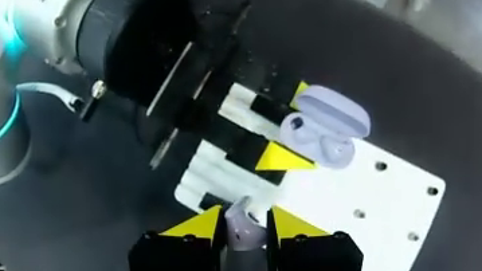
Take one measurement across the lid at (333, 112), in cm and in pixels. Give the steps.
Actual size ≈ 2.2 cm
Opposite edges: (326, 127), (343, 95)
Size in the image = √((343 − 326)² + (127 − 95)²) = 36 px
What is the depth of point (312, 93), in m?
0.161
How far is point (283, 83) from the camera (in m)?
0.189
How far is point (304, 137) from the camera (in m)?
0.170
